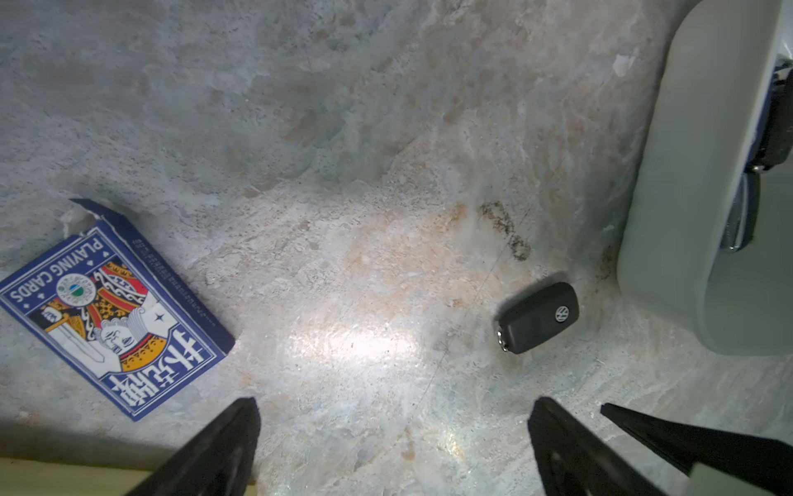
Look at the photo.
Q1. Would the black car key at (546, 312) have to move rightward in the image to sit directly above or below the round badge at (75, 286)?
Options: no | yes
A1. no

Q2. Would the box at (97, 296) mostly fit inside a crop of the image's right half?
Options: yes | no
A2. no

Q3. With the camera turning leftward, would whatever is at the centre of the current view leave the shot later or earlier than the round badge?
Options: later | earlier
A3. earlier

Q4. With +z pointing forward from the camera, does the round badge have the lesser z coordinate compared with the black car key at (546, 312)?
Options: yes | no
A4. yes

